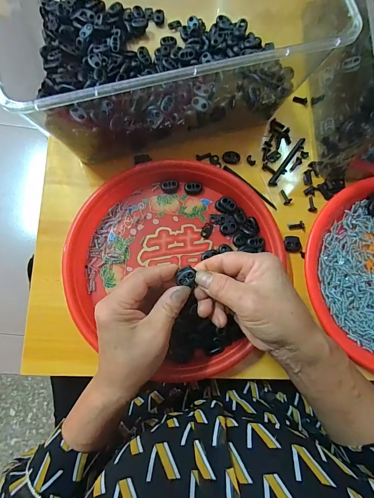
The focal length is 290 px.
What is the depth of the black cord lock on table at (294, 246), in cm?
35.7
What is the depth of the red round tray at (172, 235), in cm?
32.9
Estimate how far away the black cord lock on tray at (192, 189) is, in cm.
35.7
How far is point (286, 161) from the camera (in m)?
0.366
